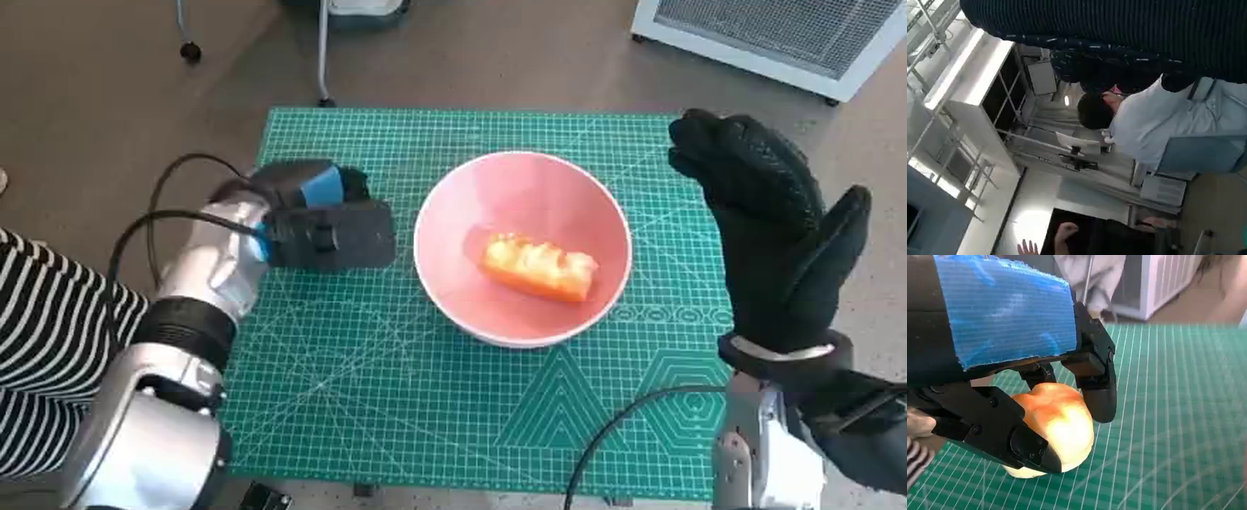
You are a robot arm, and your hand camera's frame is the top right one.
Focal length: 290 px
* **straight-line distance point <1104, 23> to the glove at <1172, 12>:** 1.6 cm.
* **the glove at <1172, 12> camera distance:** 6.6 cm.
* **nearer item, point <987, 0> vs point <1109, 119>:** Point <987, 0>.
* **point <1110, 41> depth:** 7.4 cm.
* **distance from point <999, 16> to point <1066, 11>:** 2.0 cm.
